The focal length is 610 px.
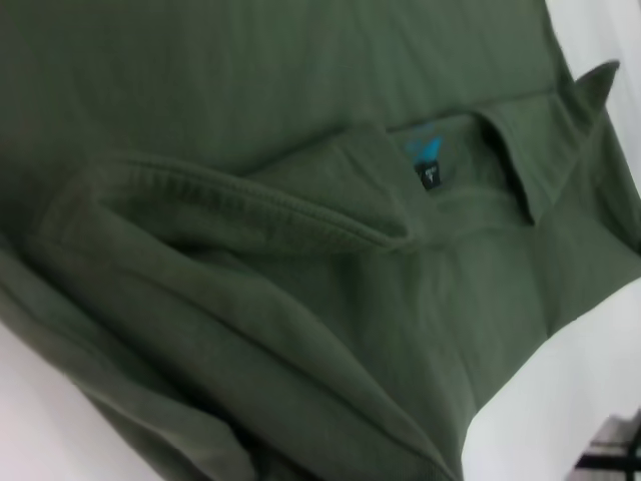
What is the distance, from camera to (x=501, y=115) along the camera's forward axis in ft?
1.33

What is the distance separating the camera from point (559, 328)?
1.373 ft

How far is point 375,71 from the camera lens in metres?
0.32

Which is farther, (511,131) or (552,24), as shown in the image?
(552,24)

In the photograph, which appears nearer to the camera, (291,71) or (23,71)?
(23,71)

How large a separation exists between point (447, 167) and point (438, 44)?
79 mm

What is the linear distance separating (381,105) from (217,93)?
108mm

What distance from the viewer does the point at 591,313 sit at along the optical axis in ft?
1.54

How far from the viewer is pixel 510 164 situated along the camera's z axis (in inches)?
15.95

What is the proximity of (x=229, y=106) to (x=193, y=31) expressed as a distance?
3.1 centimetres

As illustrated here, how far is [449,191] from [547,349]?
13.6 centimetres

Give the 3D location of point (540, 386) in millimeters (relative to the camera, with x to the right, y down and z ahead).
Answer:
(144, 90, 391)

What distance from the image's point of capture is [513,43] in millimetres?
450

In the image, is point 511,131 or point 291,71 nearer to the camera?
point 291,71

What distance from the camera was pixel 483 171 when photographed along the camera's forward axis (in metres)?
0.39

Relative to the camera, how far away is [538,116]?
449 mm

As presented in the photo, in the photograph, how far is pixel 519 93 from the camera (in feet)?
1.45

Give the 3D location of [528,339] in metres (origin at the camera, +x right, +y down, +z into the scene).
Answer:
(0.134, 0.059, 0.384)

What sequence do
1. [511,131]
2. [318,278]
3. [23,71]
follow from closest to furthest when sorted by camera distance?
[23,71] → [318,278] → [511,131]

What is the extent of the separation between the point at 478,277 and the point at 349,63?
14.3 centimetres

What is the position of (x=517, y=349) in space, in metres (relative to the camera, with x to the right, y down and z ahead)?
(0.123, 0.063, 0.371)

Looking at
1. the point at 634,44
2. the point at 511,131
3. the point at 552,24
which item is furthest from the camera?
the point at 634,44

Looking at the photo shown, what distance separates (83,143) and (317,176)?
0.333 feet
